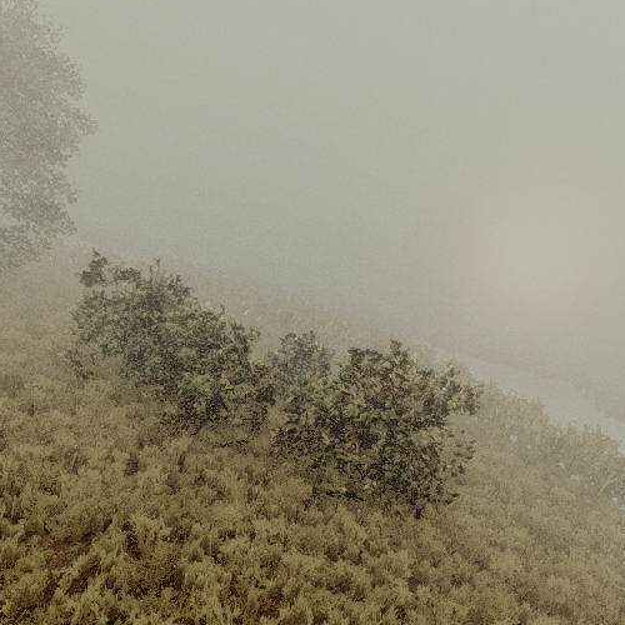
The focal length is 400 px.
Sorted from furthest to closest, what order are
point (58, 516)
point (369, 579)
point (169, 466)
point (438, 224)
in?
point (438, 224) > point (169, 466) > point (369, 579) > point (58, 516)

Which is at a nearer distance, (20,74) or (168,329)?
(168,329)

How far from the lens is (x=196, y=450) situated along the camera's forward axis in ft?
28.3

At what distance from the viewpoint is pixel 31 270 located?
71.4ft

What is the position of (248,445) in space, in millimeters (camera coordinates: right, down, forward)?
(-1514, 3164, 9213)

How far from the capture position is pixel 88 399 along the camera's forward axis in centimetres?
909

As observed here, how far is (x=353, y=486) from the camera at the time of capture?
8.34 metres

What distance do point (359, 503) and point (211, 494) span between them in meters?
3.00

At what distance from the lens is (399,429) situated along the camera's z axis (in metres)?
8.24

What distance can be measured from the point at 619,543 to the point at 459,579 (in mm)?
5795

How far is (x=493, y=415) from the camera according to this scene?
15.5 metres

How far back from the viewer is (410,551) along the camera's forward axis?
281 inches

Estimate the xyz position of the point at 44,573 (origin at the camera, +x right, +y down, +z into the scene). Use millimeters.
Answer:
(-3282, 3201, 4689)

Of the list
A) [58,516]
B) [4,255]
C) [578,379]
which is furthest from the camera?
[578,379]

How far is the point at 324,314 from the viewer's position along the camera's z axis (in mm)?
33248

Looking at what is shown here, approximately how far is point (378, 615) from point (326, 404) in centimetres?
398

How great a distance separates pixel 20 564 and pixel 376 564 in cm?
518

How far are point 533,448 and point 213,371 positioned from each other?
43.3 ft

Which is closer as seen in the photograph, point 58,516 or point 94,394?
point 58,516

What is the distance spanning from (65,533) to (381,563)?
5003 millimetres

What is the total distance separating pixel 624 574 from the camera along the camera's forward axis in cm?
811
